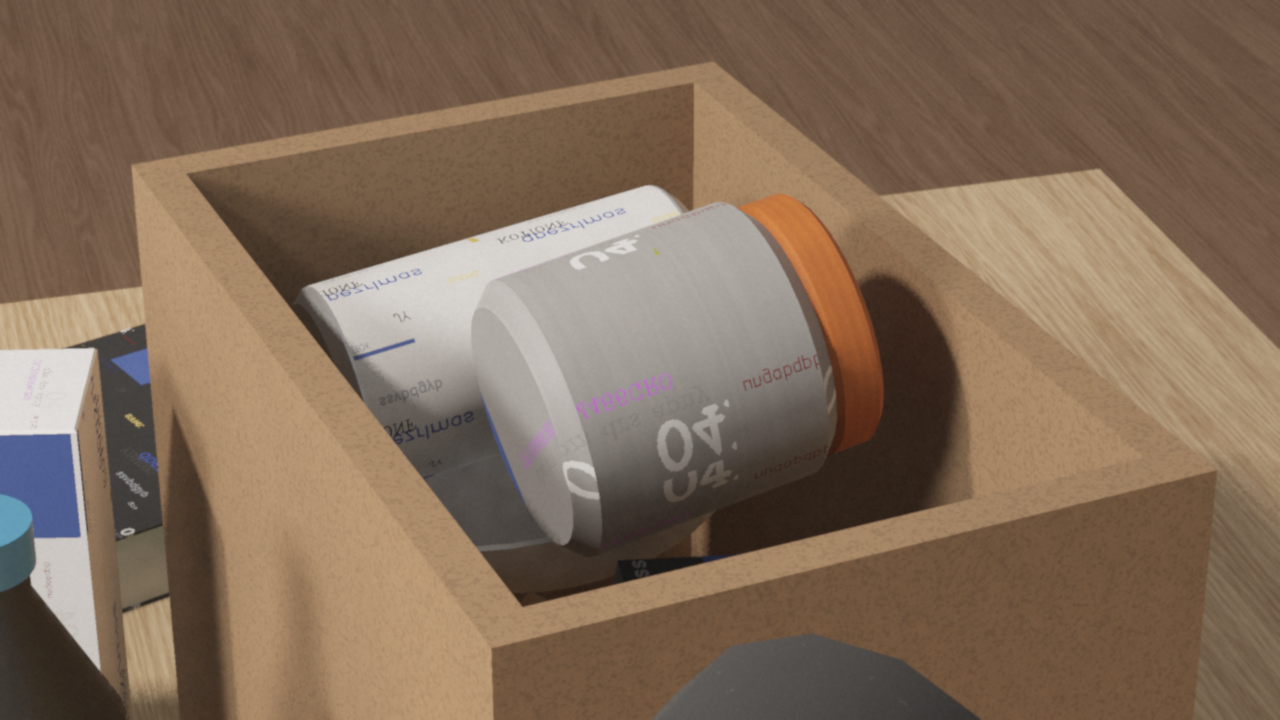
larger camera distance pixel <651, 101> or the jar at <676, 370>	Pixel <651, 101>
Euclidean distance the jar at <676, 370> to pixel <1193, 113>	93.4 in
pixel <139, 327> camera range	50.3 in
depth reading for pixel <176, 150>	120.6 in
